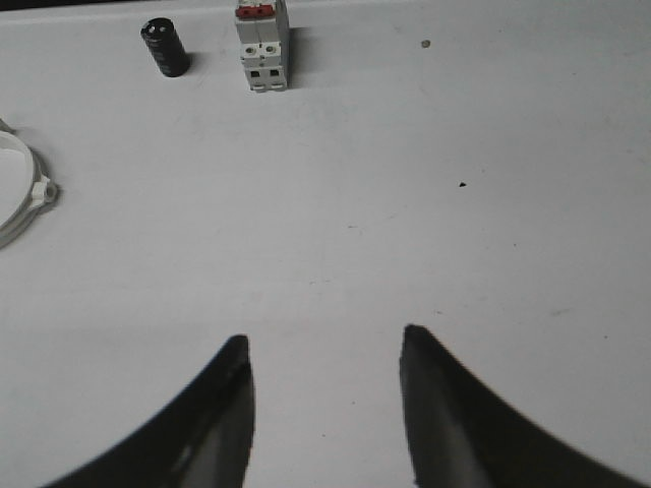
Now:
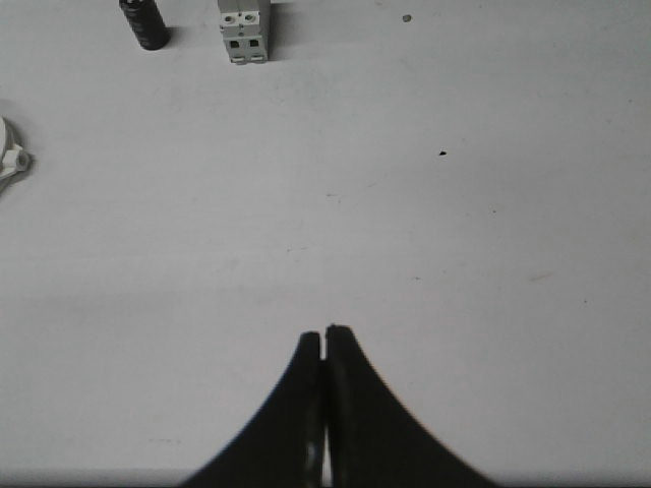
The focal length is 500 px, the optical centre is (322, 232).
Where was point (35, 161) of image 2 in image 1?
[62, 191]
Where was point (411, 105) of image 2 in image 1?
[430, 134]
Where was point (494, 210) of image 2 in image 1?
[514, 244]
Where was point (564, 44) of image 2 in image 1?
[582, 71]
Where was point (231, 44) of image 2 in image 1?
[252, 74]
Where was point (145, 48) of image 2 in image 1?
[167, 75]
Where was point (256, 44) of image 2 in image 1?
[277, 73]
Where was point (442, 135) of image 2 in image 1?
[461, 167]
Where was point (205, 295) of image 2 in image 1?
[232, 328]
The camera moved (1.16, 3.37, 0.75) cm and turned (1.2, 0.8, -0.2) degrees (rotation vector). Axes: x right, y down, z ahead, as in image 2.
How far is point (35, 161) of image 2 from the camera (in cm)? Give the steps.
Same point in image 1: (62, 191)
Lens distortion: small
Corrected for the turn = (62, 191) rotated by (-1.2, -0.8, 0.2) degrees = (54, 200)
Parallax in y = 200 - 161 = 39 px
Pixels from centre = 200 - 232 = -32 px
Depth = (focal length * move down - pixels from centre * move ahead) / parallax = (500 * 3.37 - (-32) * 0.75) / 39 = (1685 - (-24)) / 39 = 1709 / 39 = 43.8 cm
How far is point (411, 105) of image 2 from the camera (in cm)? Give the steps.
Same point in image 1: (430, 134)
Lens distortion: small
Corrected for the turn = (430, 134) rotated by (-1.2, -0.8, 0.2) degrees = (423, 145)
Parallax in y = 145 - 105 = 40 px
Pixels from centre = 145 - 232 = -87 px
Depth = (focal length * move down - pixels from centre * move ahead) / parallax = (500 * 3.37 - (-87) * 0.75) / 40 = (1685 - (-65.25)) / 40 = 1750.25 / 40 = 43.8 cm
